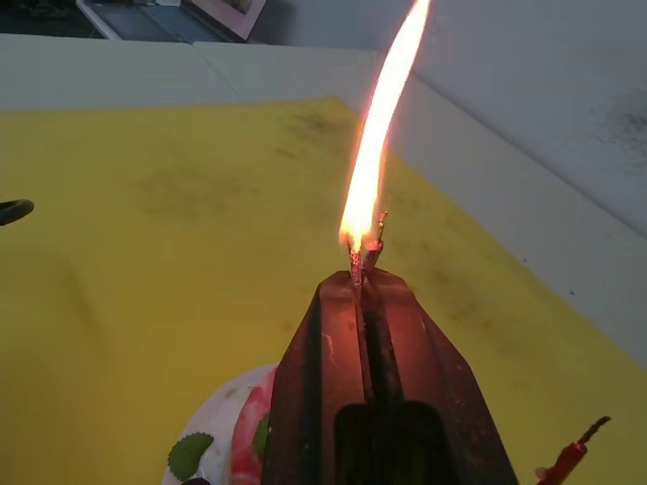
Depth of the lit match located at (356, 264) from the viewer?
3.7 in.
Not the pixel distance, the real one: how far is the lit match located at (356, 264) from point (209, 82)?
18.5 in.
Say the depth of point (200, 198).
12.2 in.
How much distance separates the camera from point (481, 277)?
13.0 in.
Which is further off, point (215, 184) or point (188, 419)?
Point (215, 184).
